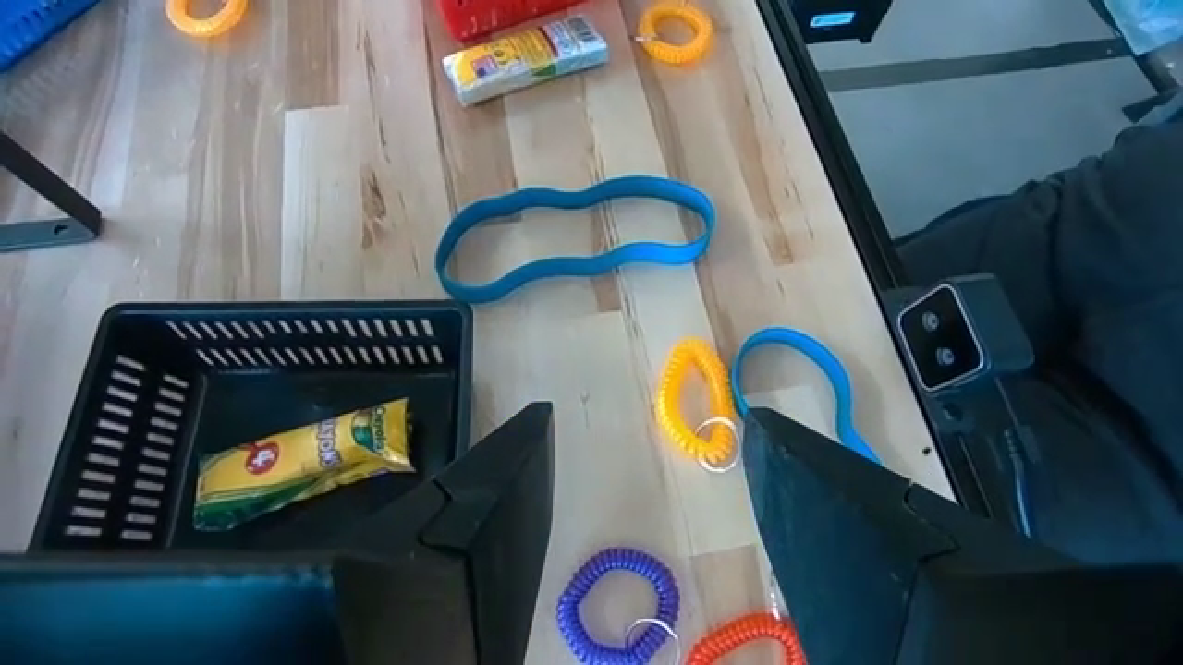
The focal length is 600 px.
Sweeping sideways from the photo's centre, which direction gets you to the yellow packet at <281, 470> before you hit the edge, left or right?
Left
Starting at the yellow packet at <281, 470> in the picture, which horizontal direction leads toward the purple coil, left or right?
Right
